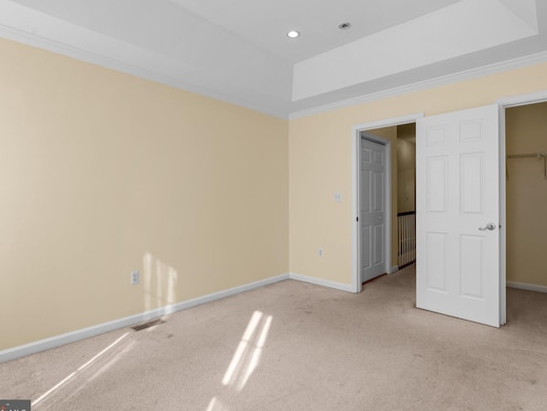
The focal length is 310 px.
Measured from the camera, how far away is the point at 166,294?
3446 millimetres

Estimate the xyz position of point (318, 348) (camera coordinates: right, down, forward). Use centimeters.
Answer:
(38, 118, 258)

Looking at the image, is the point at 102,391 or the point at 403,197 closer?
the point at 102,391

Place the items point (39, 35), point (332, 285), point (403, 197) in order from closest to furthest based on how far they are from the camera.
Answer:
point (39, 35)
point (332, 285)
point (403, 197)

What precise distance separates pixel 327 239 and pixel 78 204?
2.95 m

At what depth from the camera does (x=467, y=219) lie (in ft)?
9.83

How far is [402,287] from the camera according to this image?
13.6ft

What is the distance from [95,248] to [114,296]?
51 centimetres

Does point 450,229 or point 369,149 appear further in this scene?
point 369,149

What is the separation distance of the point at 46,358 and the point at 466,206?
389 centimetres

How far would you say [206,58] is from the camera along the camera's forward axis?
10.3 feet

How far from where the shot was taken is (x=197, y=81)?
11.4 ft

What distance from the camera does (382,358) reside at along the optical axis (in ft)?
7.73

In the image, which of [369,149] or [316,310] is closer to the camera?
[316,310]

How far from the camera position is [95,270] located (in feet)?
9.75

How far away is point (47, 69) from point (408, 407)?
3.62 metres

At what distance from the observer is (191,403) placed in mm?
1961

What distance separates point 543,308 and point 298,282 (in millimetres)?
2920

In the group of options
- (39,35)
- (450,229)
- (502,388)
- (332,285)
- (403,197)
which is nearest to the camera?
(502,388)

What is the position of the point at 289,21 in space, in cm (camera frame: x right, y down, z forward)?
(16, -176, 294)

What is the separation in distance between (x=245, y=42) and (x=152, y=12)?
1.00 meters

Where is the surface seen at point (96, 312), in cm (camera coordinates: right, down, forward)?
(-160, 97, 298)

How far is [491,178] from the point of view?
2815 millimetres
